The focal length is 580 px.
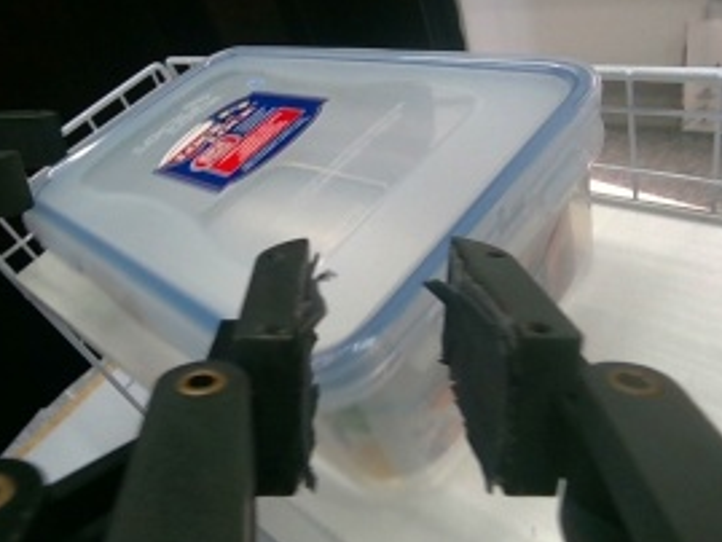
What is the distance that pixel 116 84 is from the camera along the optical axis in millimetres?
1202

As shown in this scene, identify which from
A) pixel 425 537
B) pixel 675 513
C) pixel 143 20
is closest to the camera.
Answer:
pixel 675 513

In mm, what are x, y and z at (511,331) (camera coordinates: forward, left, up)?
(80, -20, -8)

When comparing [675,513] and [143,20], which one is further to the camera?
[143,20]

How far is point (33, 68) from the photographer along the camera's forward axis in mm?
1069

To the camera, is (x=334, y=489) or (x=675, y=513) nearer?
(x=675, y=513)

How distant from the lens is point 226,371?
72 millimetres

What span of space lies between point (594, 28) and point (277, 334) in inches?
67.70

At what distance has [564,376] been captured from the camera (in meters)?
0.08

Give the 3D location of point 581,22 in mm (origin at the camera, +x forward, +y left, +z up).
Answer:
(1556, -581, 659)

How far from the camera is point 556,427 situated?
0.08 m

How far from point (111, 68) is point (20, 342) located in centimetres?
61.3

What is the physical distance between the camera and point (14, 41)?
103.0cm

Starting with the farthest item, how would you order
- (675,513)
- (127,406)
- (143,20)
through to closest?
(143,20) > (127,406) > (675,513)

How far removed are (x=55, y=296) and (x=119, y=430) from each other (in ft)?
0.80

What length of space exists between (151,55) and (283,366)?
1338mm

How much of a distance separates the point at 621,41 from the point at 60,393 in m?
1.64

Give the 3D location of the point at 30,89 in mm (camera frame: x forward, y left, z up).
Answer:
(1080, 640, 351)

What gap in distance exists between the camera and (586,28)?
1.56m

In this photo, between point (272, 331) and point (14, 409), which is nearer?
point (272, 331)

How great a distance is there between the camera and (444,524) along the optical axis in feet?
0.50

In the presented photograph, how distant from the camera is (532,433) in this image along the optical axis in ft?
0.26

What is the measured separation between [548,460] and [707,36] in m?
1.58
